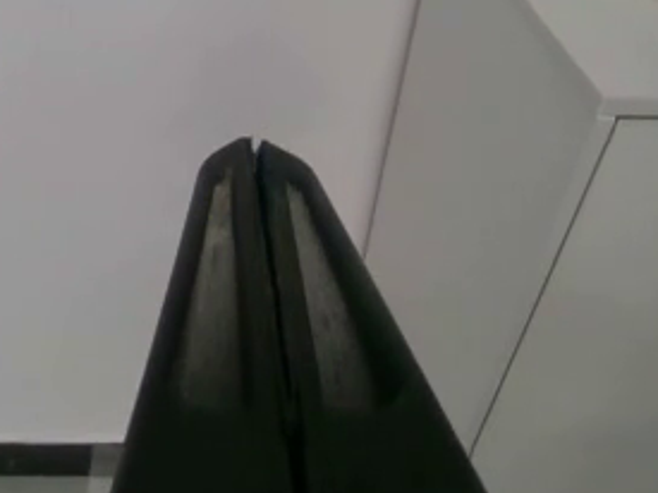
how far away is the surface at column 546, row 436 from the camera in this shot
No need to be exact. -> 20 in
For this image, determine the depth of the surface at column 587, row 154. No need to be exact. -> 14 in
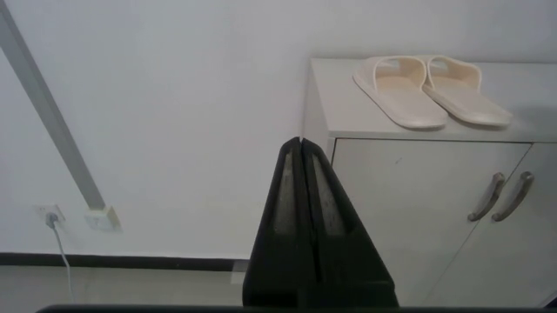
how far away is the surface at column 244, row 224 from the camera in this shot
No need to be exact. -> 31 in
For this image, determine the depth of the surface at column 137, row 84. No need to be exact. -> 22 in
